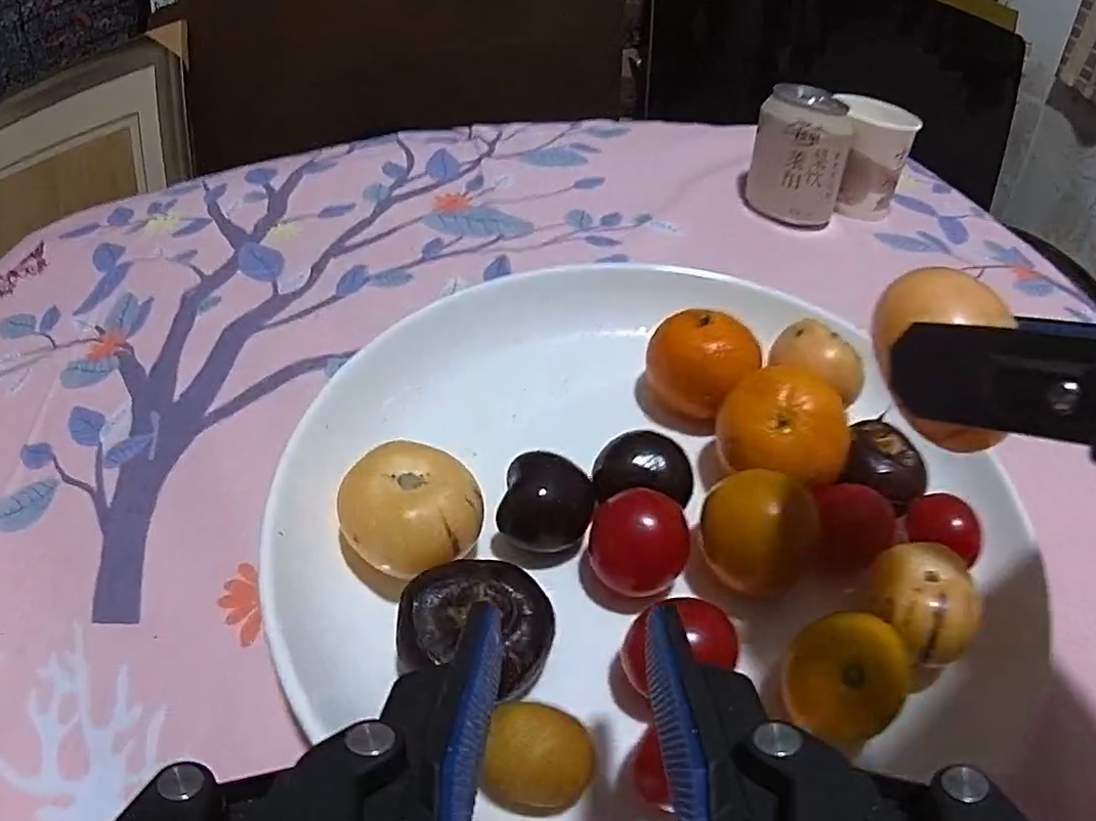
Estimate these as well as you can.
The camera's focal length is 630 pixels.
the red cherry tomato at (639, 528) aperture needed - 29 mm.
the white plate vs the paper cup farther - The paper cup.
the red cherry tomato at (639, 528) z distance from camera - 177 mm.
